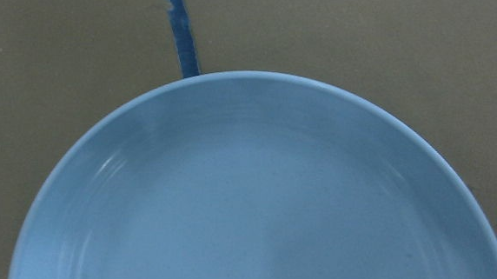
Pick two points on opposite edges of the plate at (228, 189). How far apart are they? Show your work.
Physical span ≈ 18.5 cm
Opposite edges: (32, 205), (477, 205)
Apparent span = 477 - 32 = 445 px
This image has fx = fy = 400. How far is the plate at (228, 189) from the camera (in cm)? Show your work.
Distance = focal length × physical span / apparent span = 400 × 18.5 / 445 = 16.6 cm
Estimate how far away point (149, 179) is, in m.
0.188
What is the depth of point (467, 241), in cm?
15.9
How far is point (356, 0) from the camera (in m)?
0.188
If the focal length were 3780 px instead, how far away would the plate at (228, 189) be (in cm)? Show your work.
Distance = focal length × physical span / apparent span = 3780 × 18.5 / 445 = 157.1 cm
